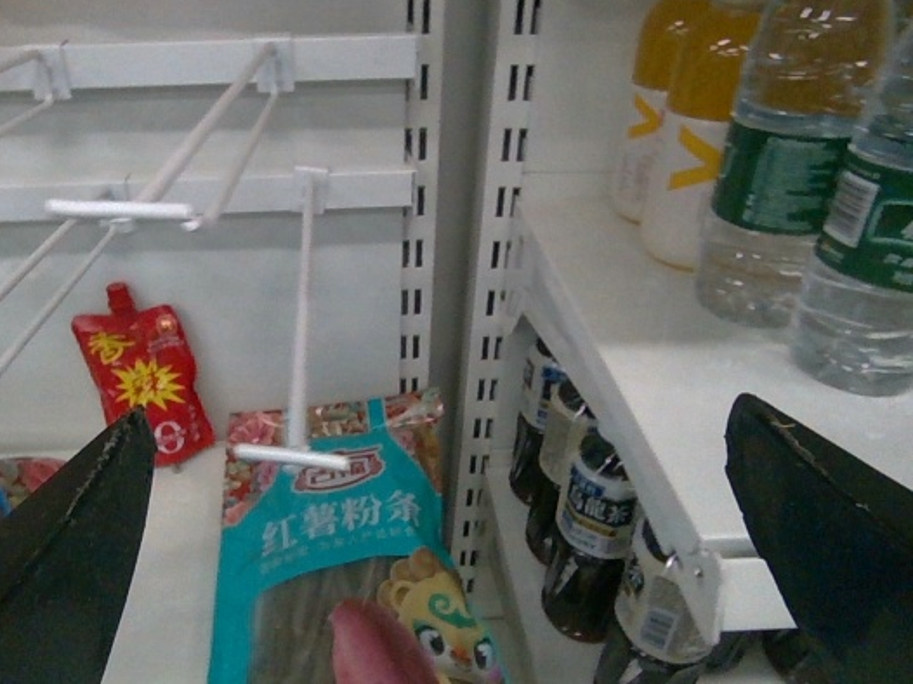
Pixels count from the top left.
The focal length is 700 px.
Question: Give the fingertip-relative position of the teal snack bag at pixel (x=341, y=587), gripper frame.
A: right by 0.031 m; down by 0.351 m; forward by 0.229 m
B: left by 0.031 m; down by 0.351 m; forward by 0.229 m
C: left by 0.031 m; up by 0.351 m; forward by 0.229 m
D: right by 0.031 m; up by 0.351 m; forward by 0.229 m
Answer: B: left by 0.031 m; down by 0.351 m; forward by 0.229 m

